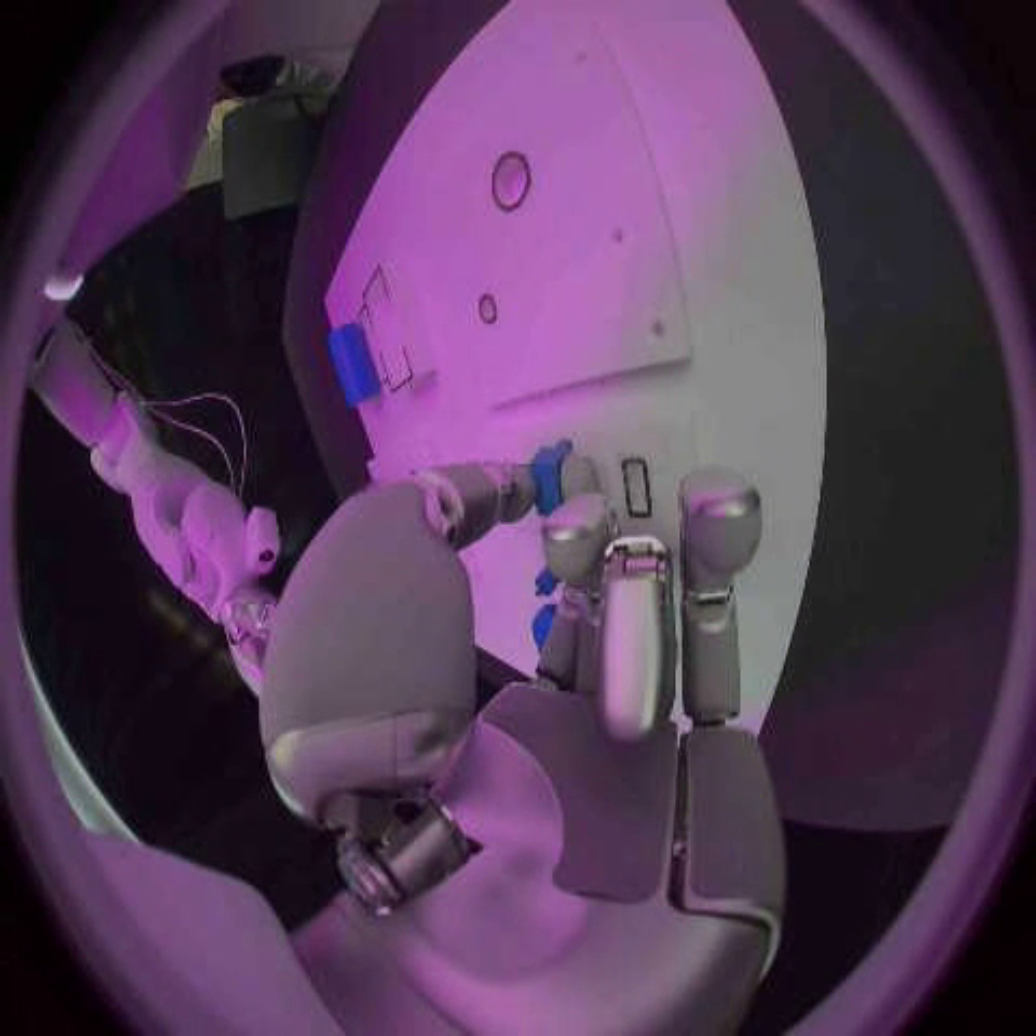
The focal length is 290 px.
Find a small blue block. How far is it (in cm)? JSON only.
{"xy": [357, 376], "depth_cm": 22.6}
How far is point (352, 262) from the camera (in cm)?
20.2
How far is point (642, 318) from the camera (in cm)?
9.2
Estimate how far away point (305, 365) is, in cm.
41.5
